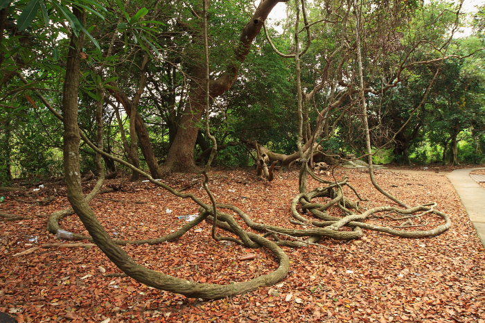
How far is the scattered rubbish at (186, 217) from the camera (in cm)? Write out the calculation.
Edge pixels: (177, 218), (198, 216)
Physical size ~ 31.8 cm
Size in pixels = sqrt((198 - 177)**2 + (218 - 216)**2) = 21 px
Focal length ~ 280 px
Distance from the camera = focal length * physical size / size in pixels = 280 * 31.8 / 21 = 424.0 cm
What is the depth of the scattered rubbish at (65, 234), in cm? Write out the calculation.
Edge pixels: (55, 234), (74, 236)
Physical size ~ 21.8 cm
Size in pixels = sqrt((74 - 55)**2 + (236 - 234)**2) = 19 px
Distance from the camera = focal length * physical size / size in pixels = 280 * 21.8 / 19 = 321.3 cm
